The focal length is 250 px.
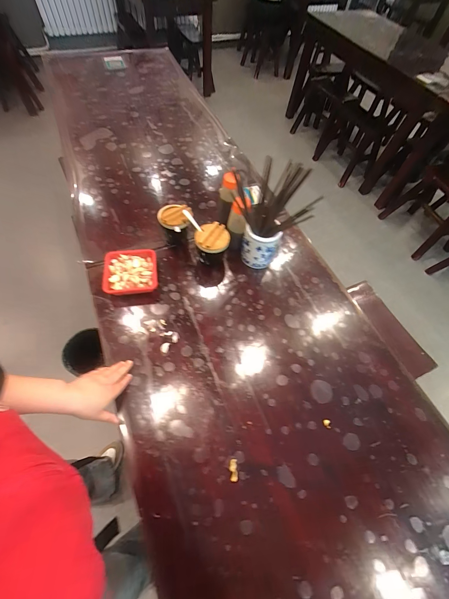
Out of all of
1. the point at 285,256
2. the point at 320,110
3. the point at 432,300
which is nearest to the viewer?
the point at 285,256

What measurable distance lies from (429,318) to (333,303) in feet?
4.785

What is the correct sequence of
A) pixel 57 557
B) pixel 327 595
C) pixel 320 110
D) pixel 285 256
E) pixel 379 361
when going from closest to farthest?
pixel 57 557, pixel 327 595, pixel 379 361, pixel 285 256, pixel 320 110

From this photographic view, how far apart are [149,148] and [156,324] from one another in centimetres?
72.2

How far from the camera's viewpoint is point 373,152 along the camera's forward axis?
192.3 cm

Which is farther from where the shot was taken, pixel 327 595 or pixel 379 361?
pixel 379 361

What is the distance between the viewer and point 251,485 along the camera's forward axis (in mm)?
492

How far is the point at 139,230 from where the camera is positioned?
771 millimetres

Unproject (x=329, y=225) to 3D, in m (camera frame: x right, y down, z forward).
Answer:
(0.747, -0.523, 1.797)

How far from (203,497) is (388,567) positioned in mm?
340

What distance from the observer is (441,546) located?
18.19 inches

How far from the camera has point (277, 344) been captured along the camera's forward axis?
2.081ft

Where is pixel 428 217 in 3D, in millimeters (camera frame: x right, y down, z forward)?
(1447, -578, 1800)

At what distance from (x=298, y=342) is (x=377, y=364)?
19.7 centimetres

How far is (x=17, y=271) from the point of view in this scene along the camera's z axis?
1.771 metres

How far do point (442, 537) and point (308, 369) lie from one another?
36.4cm

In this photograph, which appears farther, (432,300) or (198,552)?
(432,300)

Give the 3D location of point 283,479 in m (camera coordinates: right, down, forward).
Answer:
(0.116, 0.353, 0.499)

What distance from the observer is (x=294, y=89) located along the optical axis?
222.0 cm

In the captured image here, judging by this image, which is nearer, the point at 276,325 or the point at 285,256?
the point at 276,325

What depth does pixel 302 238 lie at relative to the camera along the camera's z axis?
2.640ft

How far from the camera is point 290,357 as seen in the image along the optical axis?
624 millimetres

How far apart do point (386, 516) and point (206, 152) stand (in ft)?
3.812
